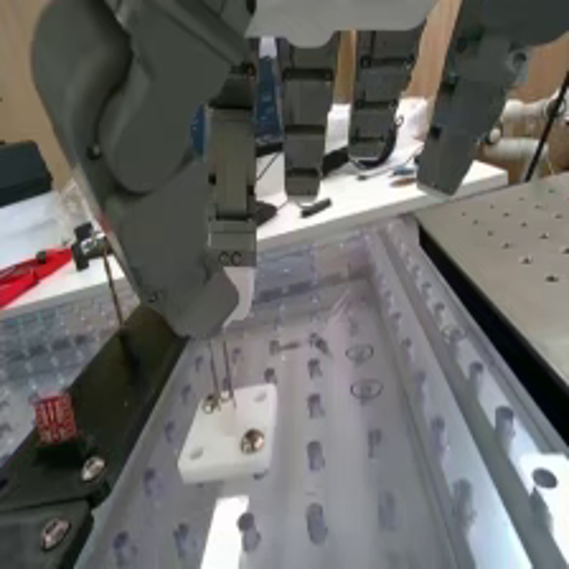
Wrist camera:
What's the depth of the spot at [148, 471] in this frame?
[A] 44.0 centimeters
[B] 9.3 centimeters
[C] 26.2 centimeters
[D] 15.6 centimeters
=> D
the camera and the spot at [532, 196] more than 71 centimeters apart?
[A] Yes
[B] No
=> B
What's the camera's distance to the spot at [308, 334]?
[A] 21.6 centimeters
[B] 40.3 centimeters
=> A
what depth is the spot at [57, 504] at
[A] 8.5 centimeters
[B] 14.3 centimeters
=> B
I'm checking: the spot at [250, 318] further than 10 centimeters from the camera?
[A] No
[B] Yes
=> B
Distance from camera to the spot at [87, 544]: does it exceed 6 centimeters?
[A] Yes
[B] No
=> A
